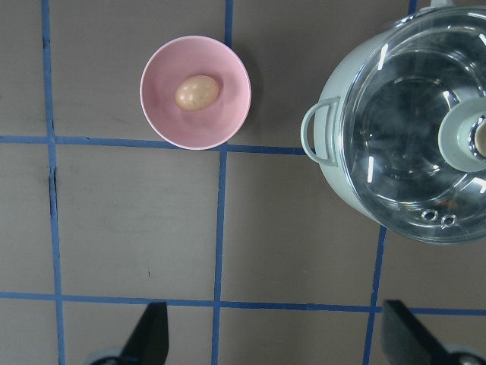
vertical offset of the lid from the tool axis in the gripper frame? Up by 95 millimeters.
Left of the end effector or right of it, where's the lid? Right.
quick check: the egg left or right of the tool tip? Left.
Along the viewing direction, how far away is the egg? 443 millimeters.
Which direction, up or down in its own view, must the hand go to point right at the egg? Up.
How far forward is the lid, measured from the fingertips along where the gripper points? 283 millimeters.
